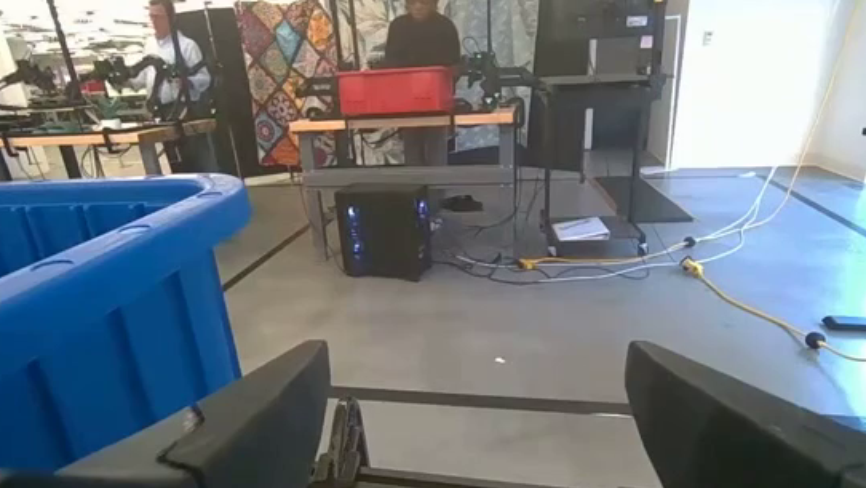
I need to know whether the bin at pixel <23, 357> is less than 170 millimetres from the hand's fingertips.

Yes

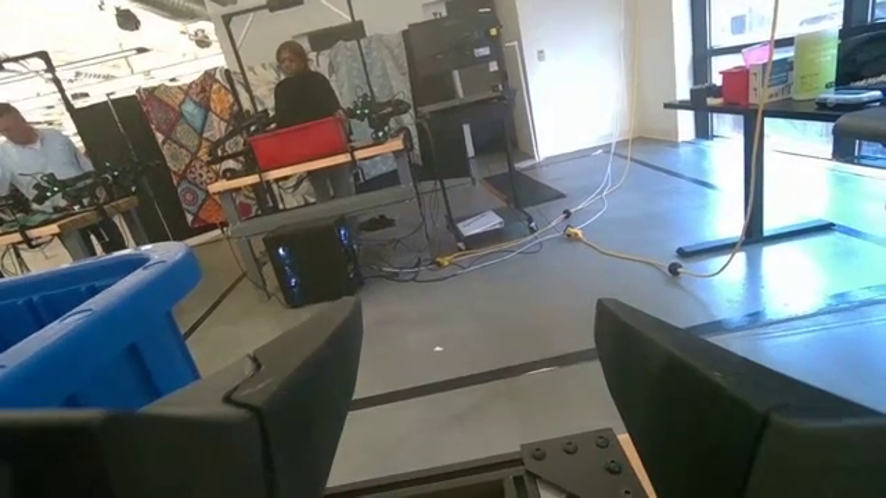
I need to know whether the bin at pixel <93, 347> is less than 300 millimetres from the hand's fingertips.

Yes

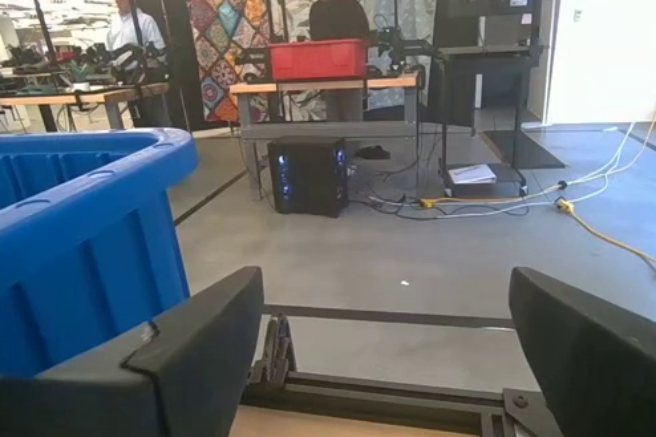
I need to know whether the bin at pixel <23, 233> is less than 260 millimetres from the hand's fingertips.

Yes

